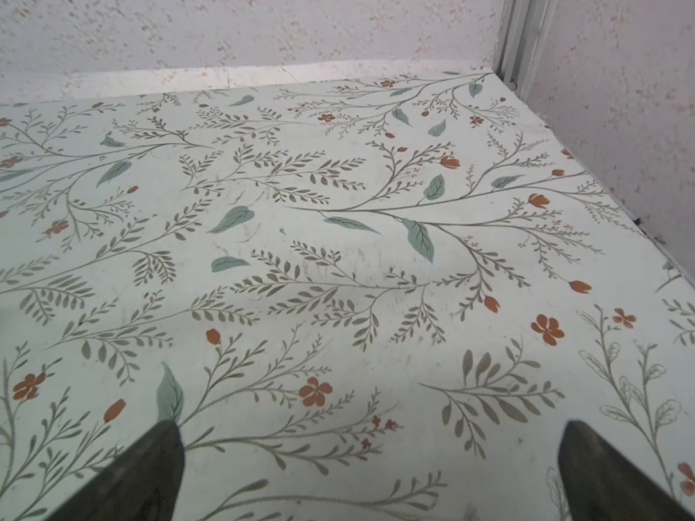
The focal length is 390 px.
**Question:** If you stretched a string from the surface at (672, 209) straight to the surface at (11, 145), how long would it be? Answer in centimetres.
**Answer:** Straight line: 56 cm.

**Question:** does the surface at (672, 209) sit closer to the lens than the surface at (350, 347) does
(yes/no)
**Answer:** No.

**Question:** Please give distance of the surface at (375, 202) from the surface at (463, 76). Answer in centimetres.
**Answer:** Just about 26 cm.

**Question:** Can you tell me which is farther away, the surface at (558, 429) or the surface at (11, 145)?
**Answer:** The surface at (11, 145) is more distant.

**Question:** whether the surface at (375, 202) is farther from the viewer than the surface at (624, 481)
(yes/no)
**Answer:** Yes.

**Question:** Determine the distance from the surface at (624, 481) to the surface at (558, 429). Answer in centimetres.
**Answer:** ~13 cm

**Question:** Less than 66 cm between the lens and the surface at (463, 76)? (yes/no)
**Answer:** Yes.

